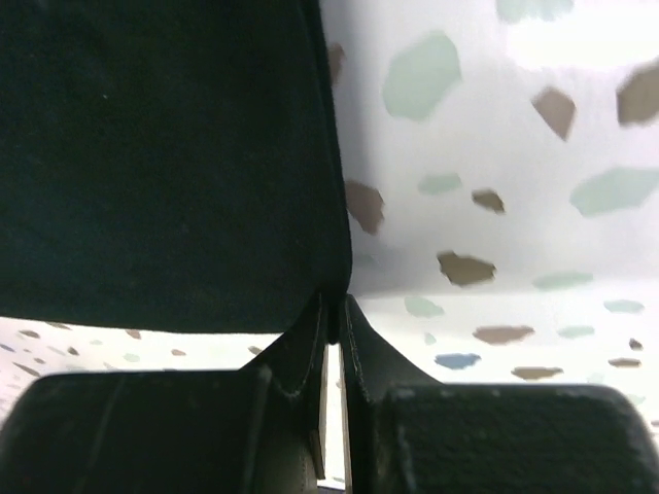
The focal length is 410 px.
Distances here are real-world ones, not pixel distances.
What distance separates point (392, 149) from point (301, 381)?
6.5 centimetres

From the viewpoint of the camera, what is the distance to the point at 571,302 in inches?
5.32

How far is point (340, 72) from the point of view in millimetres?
96

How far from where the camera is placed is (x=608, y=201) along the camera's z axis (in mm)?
106

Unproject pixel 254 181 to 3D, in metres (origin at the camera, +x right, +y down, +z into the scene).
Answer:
(-0.025, -0.021, 0.120)

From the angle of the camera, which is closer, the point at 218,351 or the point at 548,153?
the point at 548,153

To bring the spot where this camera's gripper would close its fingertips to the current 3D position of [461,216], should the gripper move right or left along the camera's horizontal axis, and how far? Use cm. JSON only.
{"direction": "right", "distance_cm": 3.8}

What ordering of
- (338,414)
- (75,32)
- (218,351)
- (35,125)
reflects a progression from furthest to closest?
(338,414)
(218,351)
(35,125)
(75,32)

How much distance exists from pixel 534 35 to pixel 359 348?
76 mm

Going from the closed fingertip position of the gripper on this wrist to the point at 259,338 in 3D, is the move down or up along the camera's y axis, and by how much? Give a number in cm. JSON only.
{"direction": "down", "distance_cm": 2.2}

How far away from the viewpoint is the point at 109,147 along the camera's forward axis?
0.123 metres

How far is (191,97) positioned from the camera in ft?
0.347

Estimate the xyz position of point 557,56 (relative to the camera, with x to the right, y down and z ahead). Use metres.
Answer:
(0.046, -0.042, 0.084)

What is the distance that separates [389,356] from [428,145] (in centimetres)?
5.4

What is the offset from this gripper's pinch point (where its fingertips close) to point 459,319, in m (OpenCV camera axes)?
(0.047, 0.007, 0.003)

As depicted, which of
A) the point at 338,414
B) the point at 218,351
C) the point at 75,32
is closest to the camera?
the point at 75,32

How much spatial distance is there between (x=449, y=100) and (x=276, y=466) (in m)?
0.085

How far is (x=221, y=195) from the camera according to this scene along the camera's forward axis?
0.416 feet

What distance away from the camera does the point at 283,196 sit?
0.122m

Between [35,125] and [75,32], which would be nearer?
[75,32]

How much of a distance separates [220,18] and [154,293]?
12.0cm

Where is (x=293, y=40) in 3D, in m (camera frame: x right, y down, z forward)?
(-0.010, -0.048, 0.090)

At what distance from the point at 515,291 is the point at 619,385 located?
74 millimetres

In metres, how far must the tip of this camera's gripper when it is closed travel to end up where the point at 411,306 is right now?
0.029

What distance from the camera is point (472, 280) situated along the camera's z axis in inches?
5.38

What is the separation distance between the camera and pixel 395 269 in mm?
140

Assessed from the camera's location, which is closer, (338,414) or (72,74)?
(72,74)
